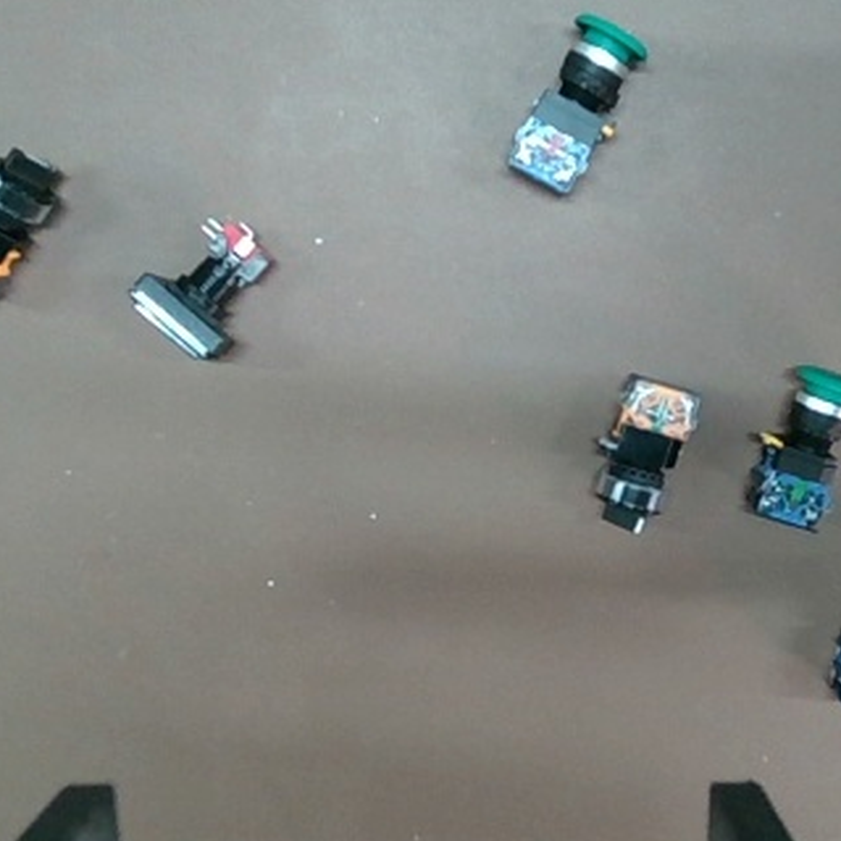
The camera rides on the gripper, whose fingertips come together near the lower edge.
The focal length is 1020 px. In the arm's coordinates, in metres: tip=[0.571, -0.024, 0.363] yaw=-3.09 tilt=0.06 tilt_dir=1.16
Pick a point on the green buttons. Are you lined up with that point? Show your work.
Green buttons: at (802, 448)
Where the gripper would land: (468, 442)
Gap right in the picture ≈ 0.169 m
Gap up in the picture ≈ -0.003 m
Picture right, in the arm's axes = (cos(yaw), sin(yaw)) = (cos(-3.09), sin(-3.09)) = (-0.999, -0.052)
Picture up, in the arm's axes = (-sin(yaw), cos(yaw)) = (0.052, -0.999)
Move = gap right × picture right + gap up × picture up = 0.169 × (-0.999, -0.052) + (-0.003) × (0.052, -0.999) = (-0.169, -0.006) m
Target = tip + move = (0.571, -0.024) + (-0.169, -0.006) = (0.402, -0.030) m
Distance to move = √((-0.169)² + (-0.006)²) = 0.169 m
Lined up (within 0.02 m)? 0.169 ≥ 0.02, so no
